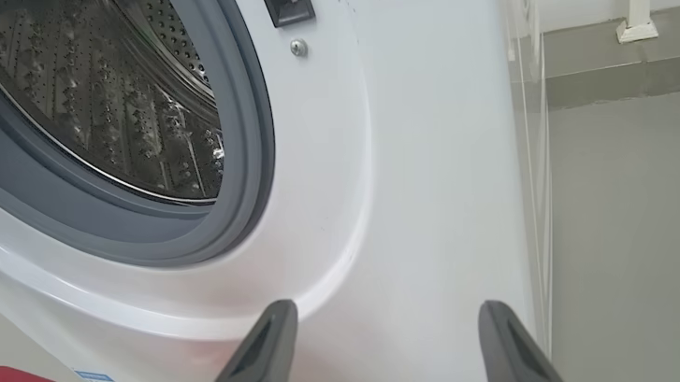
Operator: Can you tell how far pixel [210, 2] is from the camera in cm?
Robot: 22.4cm
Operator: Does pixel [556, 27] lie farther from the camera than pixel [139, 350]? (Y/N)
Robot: Y
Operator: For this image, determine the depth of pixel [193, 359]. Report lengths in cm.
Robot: 43.3cm
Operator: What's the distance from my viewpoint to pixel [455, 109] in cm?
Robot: 19.9cm
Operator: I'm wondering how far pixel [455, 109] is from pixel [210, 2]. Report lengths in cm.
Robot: 12.3cm
